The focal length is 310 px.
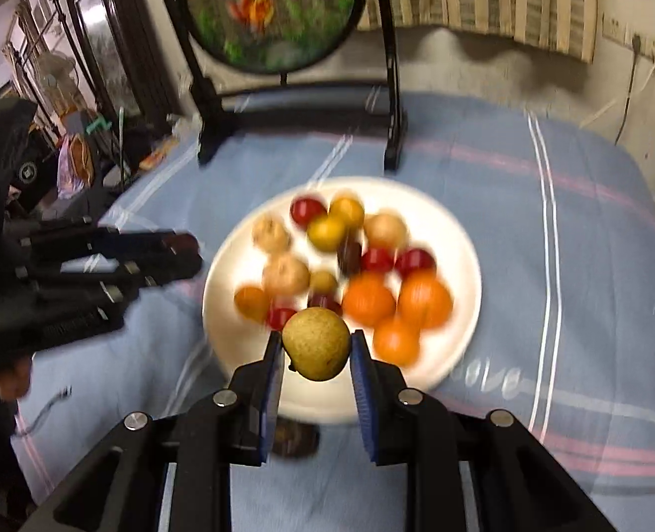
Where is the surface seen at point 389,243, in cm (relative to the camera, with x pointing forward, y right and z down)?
(29.2, 6.0, -2.1)

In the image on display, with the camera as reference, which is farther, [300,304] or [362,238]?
[362,238]

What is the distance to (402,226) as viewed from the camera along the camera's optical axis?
292mm

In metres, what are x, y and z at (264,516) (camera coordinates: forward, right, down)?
(0.178, -0.048, 0.198)

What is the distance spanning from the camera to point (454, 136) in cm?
40.7

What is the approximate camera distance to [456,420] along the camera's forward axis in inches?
2.78

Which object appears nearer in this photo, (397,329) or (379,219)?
(397,329)

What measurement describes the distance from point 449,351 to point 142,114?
173.0 cm

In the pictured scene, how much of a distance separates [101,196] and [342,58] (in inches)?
66.29

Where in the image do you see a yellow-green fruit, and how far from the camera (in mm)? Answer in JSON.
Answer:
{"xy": [317, 343], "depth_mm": 111}

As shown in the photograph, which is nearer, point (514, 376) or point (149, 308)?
point (514, 376)

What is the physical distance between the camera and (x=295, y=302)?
0.288 metres

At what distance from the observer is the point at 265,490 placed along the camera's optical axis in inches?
7.58

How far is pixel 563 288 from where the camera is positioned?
0.771 feet

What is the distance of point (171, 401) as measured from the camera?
0.815ft

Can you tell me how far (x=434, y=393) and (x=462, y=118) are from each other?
431 millimetres

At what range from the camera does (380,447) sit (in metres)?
0.064

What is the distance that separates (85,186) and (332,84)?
190.9 cm
